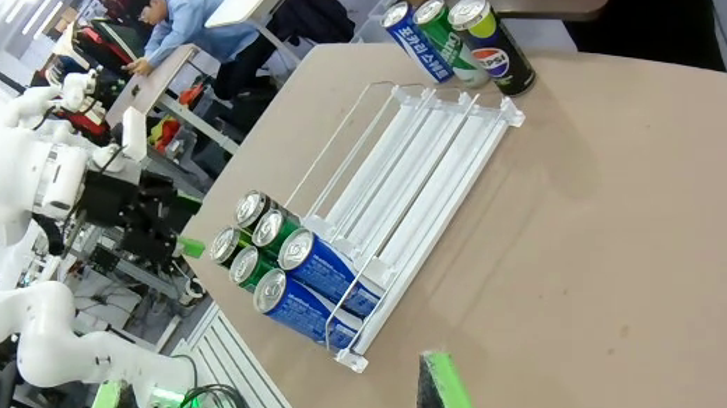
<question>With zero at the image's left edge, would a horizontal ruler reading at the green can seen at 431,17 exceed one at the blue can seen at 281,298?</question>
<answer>yes</answer>
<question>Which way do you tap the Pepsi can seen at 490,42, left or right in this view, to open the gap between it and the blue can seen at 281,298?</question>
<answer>right</answer>
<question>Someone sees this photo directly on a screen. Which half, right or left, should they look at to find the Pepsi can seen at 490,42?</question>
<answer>right</answer>
